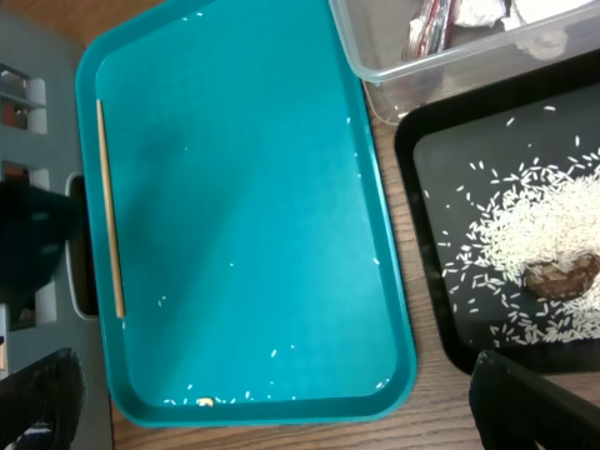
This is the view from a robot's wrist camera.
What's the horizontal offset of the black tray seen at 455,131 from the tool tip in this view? 13.4cm right
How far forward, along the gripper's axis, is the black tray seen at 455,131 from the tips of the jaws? about 23.5cm
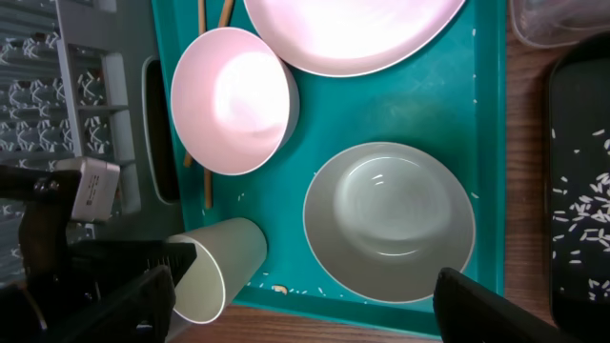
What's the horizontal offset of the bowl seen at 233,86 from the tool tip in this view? 6.6cm left
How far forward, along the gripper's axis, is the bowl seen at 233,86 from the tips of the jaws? about 22.7cm
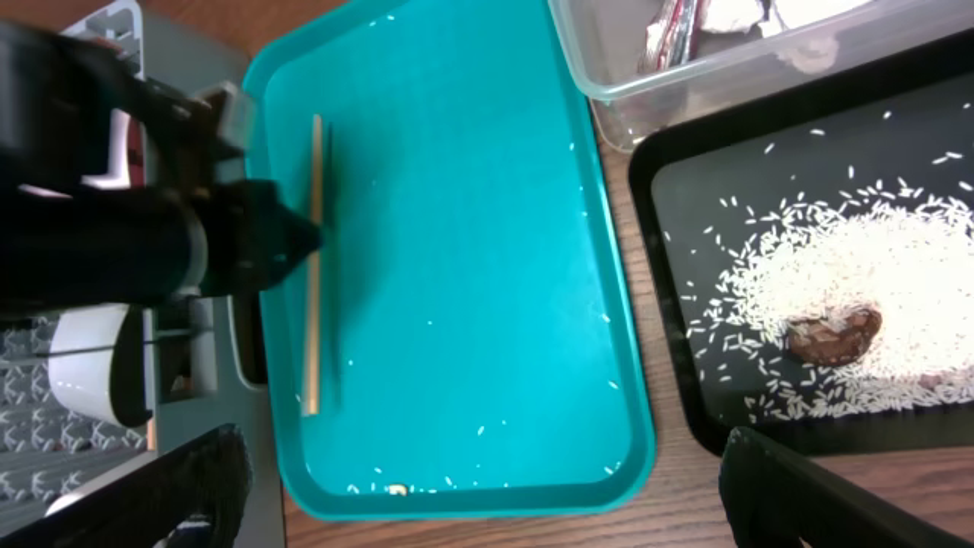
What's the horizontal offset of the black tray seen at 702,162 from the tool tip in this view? 13.4cm right
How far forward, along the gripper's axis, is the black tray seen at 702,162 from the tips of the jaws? about 23.5cm
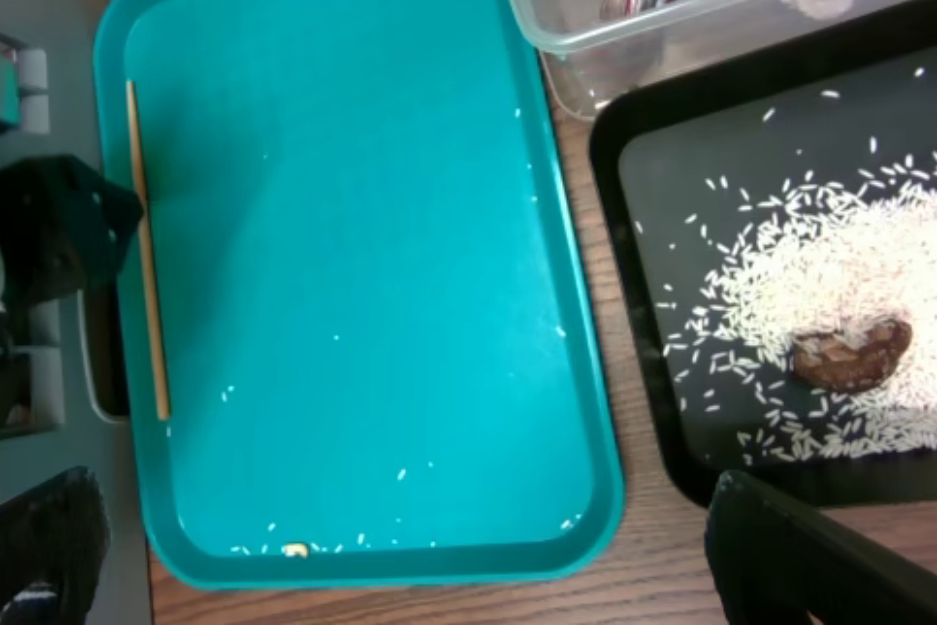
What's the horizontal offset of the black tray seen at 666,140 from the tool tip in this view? 12.7cm right
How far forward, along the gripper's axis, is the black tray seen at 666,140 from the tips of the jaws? about 23.6cm
